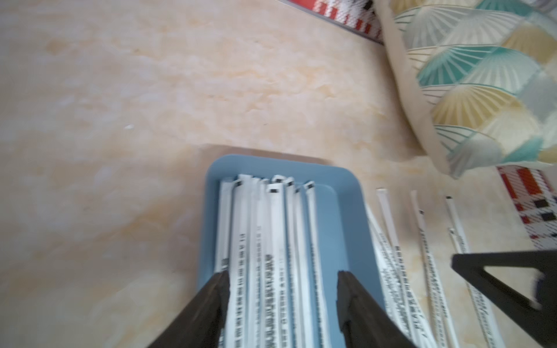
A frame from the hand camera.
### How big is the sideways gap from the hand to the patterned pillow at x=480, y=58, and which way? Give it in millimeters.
right: 299 mm

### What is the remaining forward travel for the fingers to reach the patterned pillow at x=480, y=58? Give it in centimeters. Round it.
27 cm

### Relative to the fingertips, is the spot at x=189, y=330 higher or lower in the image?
lower

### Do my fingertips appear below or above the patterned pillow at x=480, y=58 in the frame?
below

